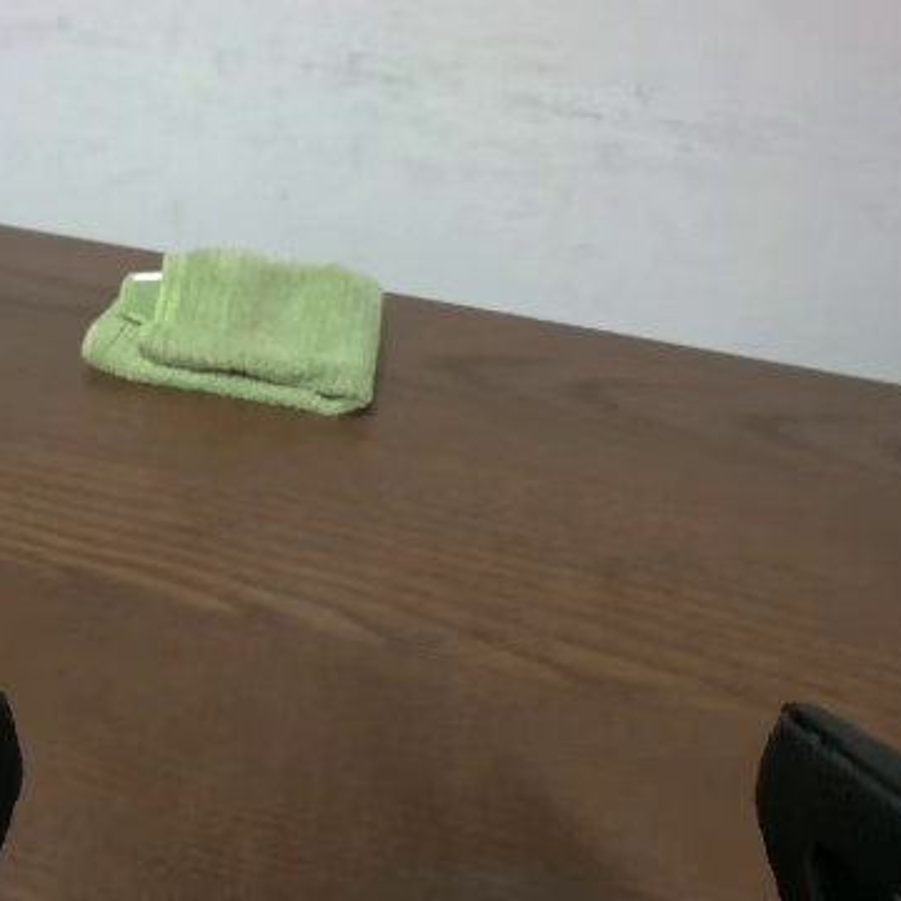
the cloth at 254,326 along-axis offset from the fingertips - 0.394 m.
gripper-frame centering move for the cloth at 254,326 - 0.078 m to the left and 0.074 m down.
